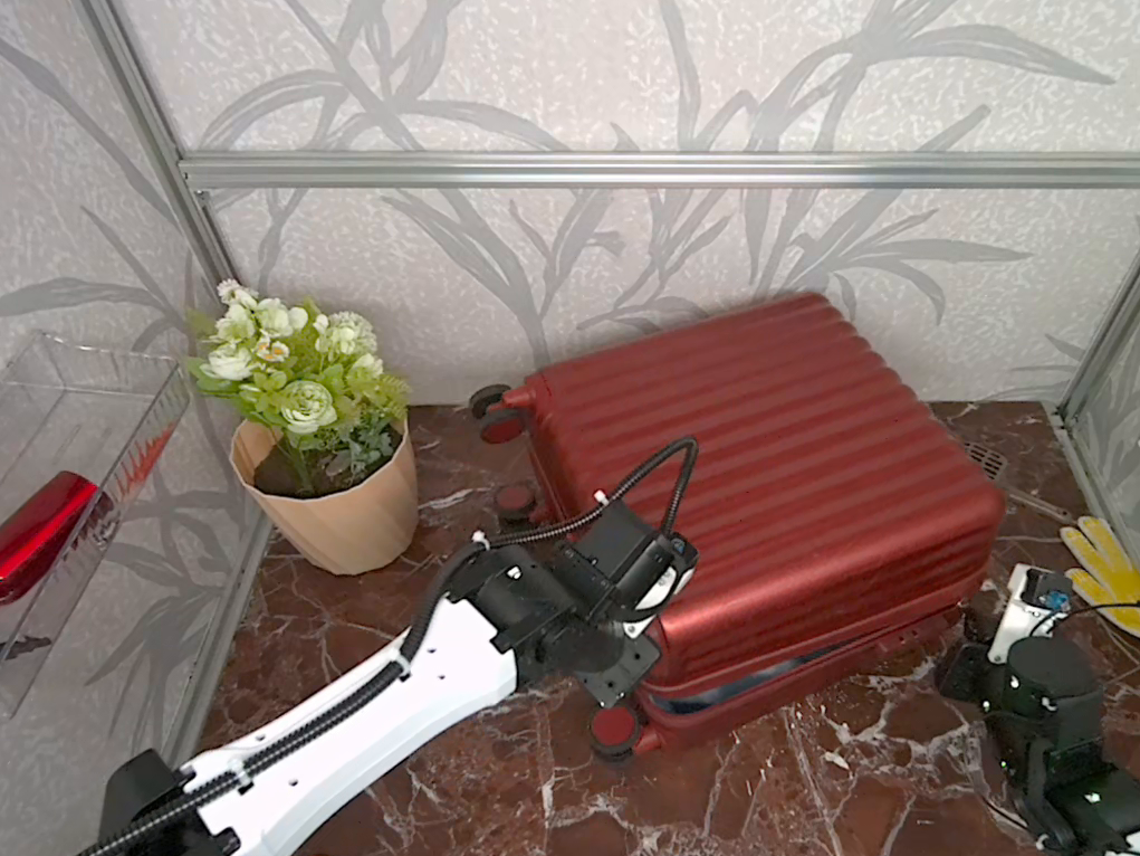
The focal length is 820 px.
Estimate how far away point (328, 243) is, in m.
1.05
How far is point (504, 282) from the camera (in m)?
1.11
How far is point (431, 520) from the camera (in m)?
1.11
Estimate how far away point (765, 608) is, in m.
0.78
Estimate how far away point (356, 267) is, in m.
1.08
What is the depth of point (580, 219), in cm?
103.9
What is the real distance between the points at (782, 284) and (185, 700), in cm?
92.3
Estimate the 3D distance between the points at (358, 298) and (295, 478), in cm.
29.4
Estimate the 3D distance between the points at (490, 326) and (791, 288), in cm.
42.2
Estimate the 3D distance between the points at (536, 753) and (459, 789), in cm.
8.8
